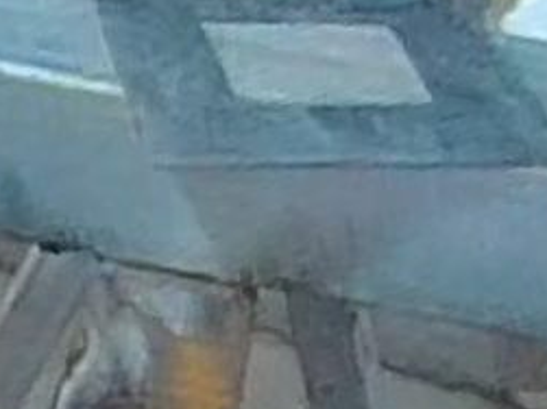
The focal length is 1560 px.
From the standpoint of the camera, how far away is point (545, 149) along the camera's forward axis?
0.424 m

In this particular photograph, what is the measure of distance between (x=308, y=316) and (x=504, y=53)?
96mm

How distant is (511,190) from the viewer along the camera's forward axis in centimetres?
42.6

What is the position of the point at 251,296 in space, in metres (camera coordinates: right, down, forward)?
(-0.006, 0.027, 0.458)

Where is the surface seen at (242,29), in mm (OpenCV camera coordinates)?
(-9, -51, 457)

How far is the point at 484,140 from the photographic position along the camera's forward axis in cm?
42.2

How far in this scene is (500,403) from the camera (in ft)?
1.536

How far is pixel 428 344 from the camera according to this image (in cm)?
46.5

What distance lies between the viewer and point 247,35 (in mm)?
454

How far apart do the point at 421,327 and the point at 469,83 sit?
0.241ft

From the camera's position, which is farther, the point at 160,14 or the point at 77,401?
the point at 160,14

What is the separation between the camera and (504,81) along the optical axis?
44.8 centimetres

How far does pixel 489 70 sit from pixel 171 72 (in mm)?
93

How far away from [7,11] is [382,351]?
0.149 metres

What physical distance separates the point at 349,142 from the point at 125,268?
8.6 cm

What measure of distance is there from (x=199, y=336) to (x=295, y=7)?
0.350 ft

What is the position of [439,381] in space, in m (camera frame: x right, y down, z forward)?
(0.050, 0.053, 0.472)

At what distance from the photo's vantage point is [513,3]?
6.683ft

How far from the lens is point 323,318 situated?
1.523ft
